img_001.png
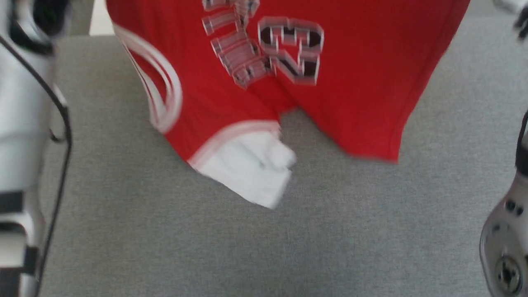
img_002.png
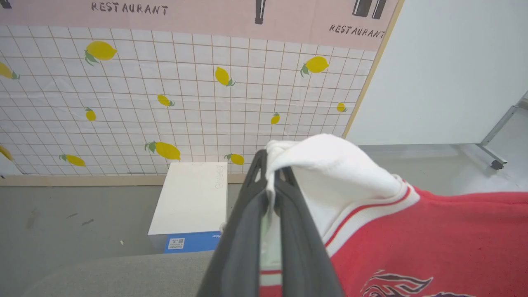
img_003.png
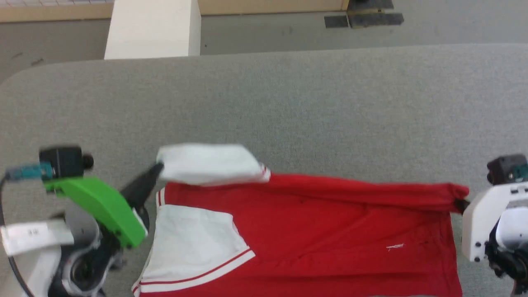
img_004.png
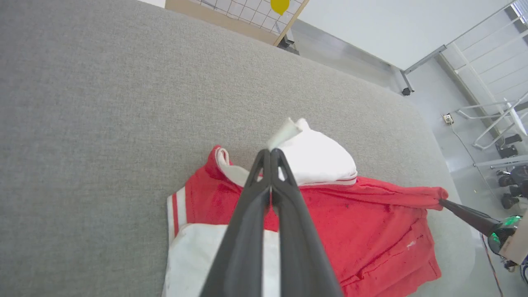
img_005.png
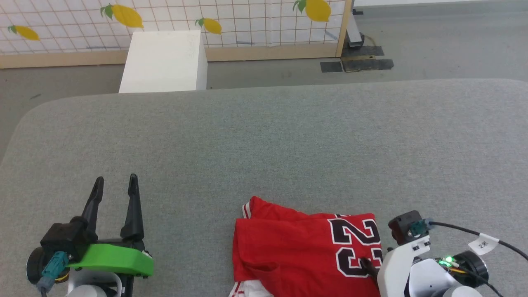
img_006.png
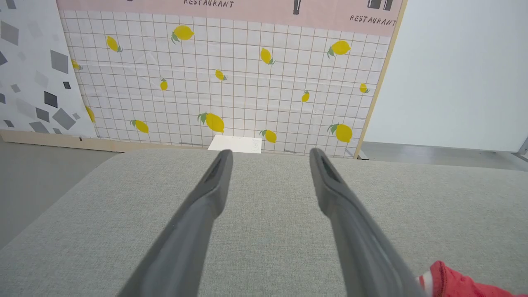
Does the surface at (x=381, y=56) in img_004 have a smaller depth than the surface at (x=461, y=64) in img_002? No.
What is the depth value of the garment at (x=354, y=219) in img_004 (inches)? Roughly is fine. 11
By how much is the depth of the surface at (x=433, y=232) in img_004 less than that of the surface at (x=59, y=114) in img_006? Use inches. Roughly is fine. 21
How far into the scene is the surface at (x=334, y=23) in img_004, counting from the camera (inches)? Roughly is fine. 43
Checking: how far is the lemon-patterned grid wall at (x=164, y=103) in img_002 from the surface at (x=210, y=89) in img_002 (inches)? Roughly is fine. 6
